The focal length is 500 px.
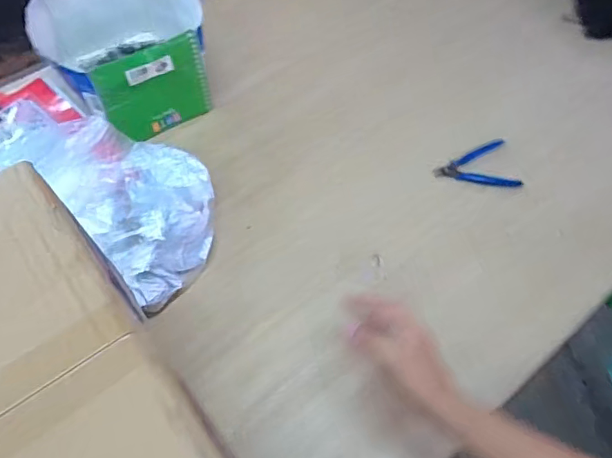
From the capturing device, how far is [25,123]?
73.9cm

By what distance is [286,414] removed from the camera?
56.8 centimetres

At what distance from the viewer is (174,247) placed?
24.07 inches

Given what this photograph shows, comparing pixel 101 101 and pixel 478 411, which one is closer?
pixel 478 411

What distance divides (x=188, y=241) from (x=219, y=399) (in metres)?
0.193

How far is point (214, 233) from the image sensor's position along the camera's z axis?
0.658 m

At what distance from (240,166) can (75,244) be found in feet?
1.398

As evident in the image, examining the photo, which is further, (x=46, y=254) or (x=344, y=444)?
(x=344, y=444)

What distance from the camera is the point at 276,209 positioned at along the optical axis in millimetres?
704

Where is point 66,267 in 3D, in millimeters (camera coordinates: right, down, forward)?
(-151, 24, 315)

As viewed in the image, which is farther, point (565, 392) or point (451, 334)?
point (565, 392)

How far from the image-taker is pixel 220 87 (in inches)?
32.02

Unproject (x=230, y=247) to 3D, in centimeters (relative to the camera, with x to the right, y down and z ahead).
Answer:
(-10.1, 2.5, 66.3)

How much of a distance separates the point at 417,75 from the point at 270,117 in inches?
10.08

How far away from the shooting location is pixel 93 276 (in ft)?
1.026

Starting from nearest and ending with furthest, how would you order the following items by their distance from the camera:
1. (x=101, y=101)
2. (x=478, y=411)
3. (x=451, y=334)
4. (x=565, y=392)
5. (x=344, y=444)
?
(x=478, y=411) < (x=344, y=444) < (x=451, y=334) < (x=101, y=101) < (x=565, y=392)

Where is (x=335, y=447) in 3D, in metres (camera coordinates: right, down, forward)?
(0.033, 0.242, 0.554)

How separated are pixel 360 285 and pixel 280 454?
0.223 metres

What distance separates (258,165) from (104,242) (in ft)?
0.828

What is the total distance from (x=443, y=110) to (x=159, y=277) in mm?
498

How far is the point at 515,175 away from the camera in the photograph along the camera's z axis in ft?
2.429

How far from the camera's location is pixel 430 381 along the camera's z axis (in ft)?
1.484

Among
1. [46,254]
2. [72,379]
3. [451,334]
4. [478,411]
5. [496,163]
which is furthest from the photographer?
[496,163]
